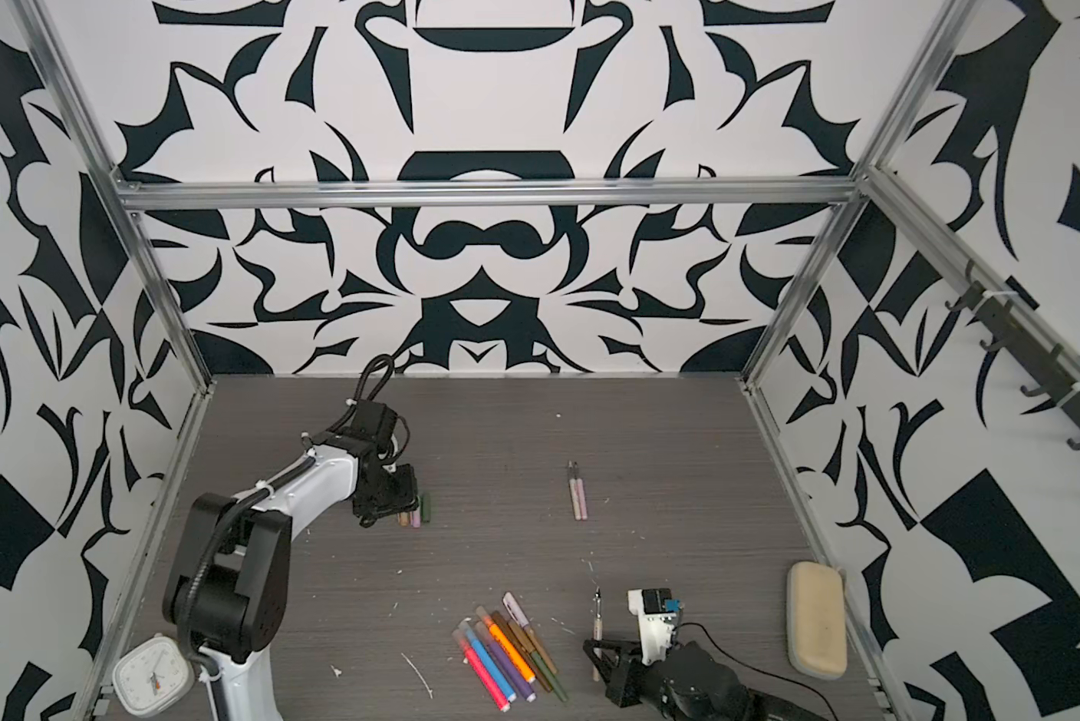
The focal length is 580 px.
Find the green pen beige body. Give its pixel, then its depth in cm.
(571, 485), 105.5 cm
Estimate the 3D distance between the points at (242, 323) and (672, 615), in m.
0.952
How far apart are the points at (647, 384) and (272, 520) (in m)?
0.958
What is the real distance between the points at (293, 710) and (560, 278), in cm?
86.3
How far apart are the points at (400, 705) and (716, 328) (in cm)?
93.5
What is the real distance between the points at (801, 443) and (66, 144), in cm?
136.6
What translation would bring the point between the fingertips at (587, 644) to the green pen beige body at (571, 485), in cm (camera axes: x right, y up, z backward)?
2.8, 20.1, -24.2
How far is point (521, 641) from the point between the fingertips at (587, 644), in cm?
10.2
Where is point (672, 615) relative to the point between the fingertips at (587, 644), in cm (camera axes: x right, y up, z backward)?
8.6, 6.8, 8.7
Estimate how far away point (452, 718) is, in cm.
81.2
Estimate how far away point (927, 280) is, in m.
0.805
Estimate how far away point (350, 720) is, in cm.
81.0
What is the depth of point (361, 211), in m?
0.994
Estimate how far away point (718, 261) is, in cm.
107.3
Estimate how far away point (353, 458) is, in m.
0.693
